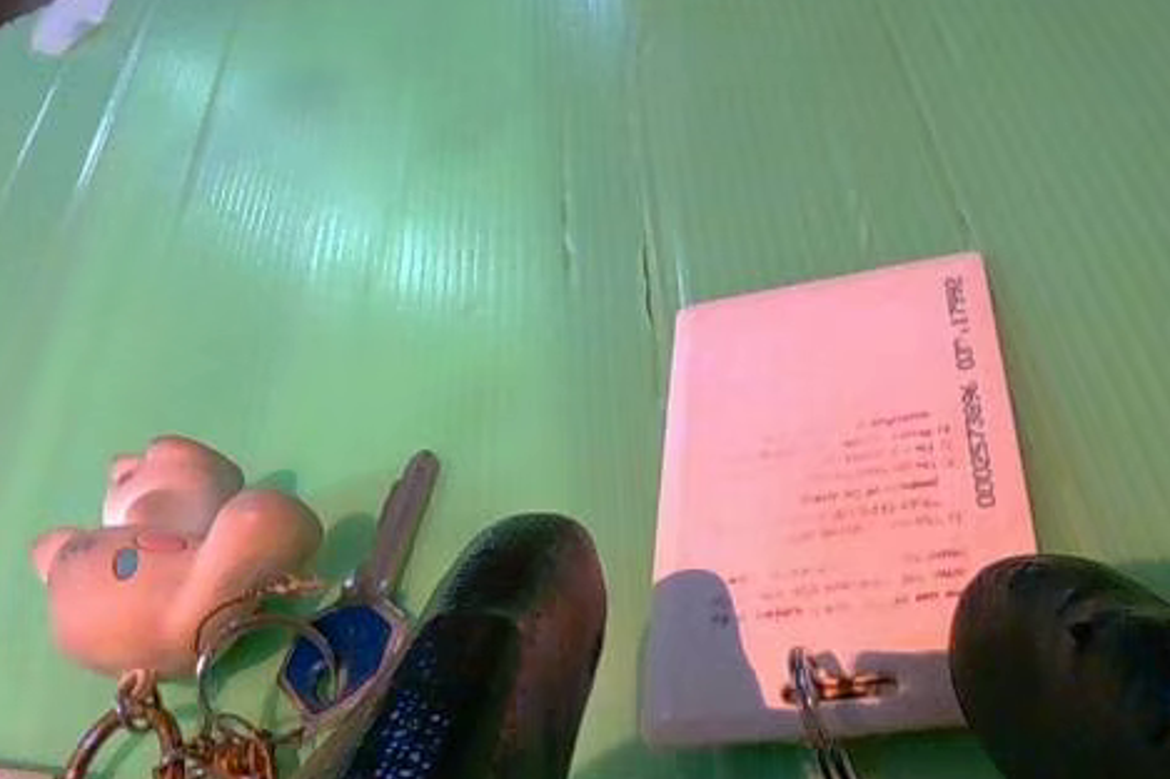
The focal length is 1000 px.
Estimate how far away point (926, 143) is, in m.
0.171
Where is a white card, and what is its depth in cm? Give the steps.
Pixel: (836, 493)
Edge pixels: (656, 518), (1026, 484)
Span in pixels = sqrt((1026 - 656)^2 + (518 - 484)^2) = 372 px
Real span ≈ 5.0 cm
Distance from the camera = focal length * real span / span in pixels = 1000 * 5.0 / 372 = 13.4 cm
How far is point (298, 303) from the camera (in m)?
0.207
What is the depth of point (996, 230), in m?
0.155
